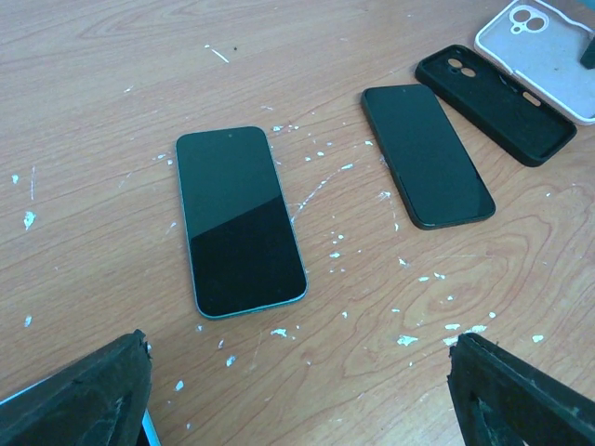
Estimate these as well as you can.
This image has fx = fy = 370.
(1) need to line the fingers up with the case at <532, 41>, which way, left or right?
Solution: right
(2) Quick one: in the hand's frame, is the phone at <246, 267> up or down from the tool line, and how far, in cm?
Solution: 5.2 down
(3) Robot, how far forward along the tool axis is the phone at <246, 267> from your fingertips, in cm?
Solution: 13.0
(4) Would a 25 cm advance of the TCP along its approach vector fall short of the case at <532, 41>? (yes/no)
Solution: yes
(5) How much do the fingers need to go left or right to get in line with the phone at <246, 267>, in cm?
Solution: 3.4 to the left
